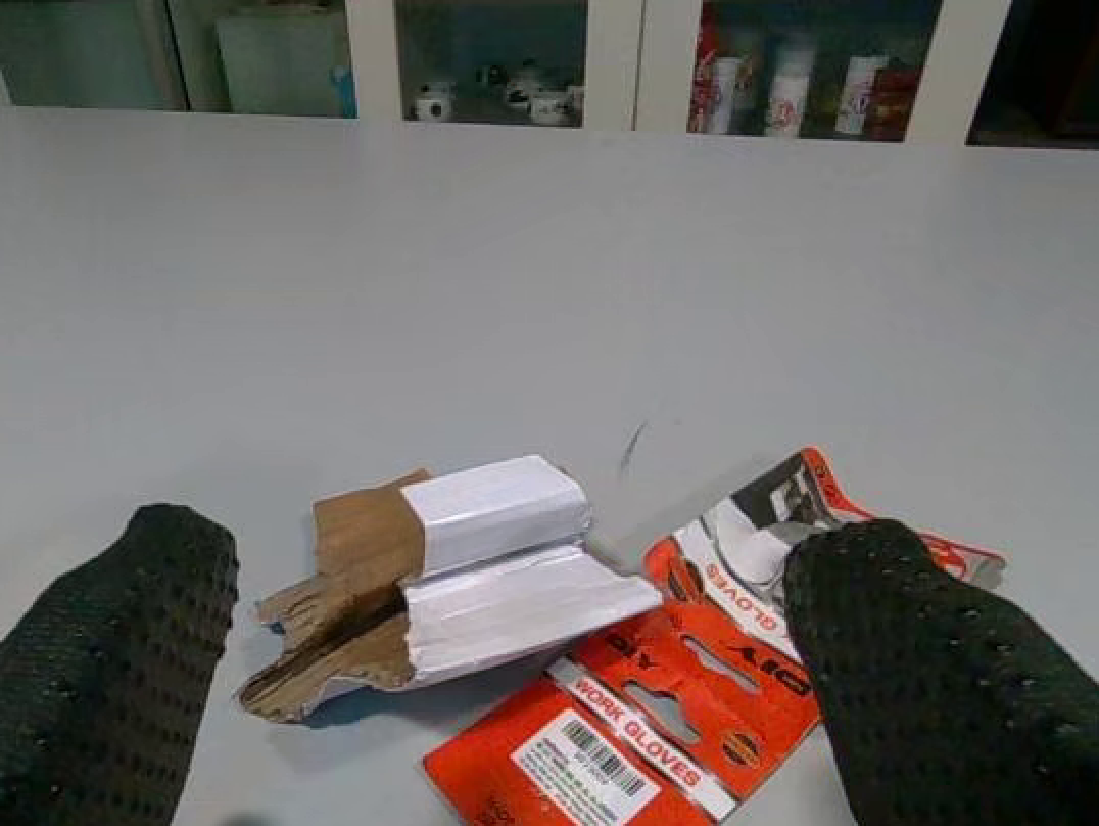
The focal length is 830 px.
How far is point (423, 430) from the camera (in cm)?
30.7
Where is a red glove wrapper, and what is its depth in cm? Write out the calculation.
Position in the image: (650, 749)
Endpoints: (625, 622), (769, 776)
Span in pixels = sqrt((769 - 625)^2 + (776 - 622)^2) = 211 px
Real span ≈ 5.2 cm
Distance from the camera = focal length * real span / span in pixels = 830 * 5.2 / 211 = 20.5 cm
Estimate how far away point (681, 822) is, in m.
0.18
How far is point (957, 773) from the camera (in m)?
0.07
